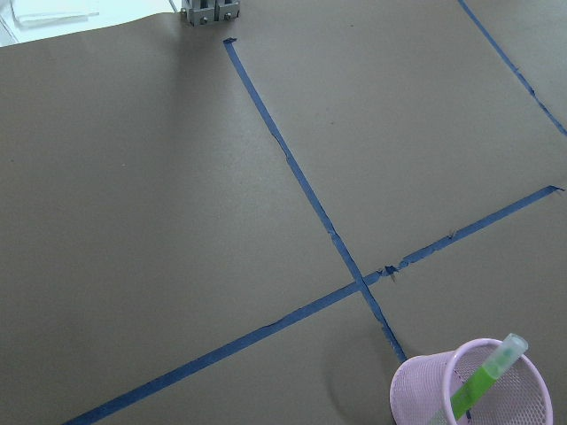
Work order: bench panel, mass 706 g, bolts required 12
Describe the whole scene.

A plain grey-brown surface is marked with strips of blue tape, two of which cross. A pink mesh cup holding a green and whitish cylindrical item is at the lower right. Part of a grey metal object and something white are visible along the top edge, towards the left.

From where this photo was taken, how far away is the spot located at (x=416, y=393)?

34.1 centimeters.

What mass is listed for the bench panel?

706 g

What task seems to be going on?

Possibly putting a marker-like item in a cup, or taking it out

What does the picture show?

It shows a grey-brown surface with blue tape lines and a pink mesh cup with a green and whitish item in it.

